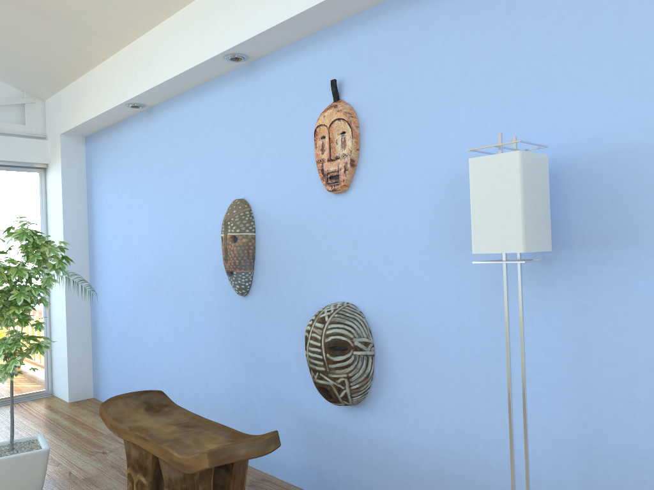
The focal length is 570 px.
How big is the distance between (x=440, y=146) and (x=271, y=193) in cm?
106

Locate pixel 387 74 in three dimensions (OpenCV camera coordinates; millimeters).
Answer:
(250, -707, 2344)

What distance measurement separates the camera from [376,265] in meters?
2.41

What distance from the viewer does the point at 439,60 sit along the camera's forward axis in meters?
2.15

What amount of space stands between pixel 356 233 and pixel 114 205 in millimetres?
2593

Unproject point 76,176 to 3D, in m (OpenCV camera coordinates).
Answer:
(-2.09, -0.57, 4.72)

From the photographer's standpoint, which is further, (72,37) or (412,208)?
(72,37)

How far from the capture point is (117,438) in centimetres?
367

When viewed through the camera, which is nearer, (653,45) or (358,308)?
(653,45)

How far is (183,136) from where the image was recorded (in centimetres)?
358

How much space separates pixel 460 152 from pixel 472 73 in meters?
0.29

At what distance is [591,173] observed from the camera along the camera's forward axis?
5.75ft

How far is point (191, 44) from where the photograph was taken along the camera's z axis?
309 cm

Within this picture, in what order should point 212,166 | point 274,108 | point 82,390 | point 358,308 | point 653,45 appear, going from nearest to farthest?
point 653,45, point 358,308, point 274,108, point 212,166, point 82,390

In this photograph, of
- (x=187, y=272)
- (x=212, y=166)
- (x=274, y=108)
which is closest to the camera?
(x=274, y=108)

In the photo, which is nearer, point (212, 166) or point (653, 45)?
point (653, 45)

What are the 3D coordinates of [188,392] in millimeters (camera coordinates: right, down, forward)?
(-878, 939, 3595)

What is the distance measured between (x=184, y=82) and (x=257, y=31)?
0.88 meters

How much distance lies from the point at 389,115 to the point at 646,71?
967 mm

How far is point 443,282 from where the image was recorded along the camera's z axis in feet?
7.09

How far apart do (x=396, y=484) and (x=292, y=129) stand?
1.69 metres

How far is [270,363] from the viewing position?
9.73 feet

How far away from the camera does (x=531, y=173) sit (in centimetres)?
169
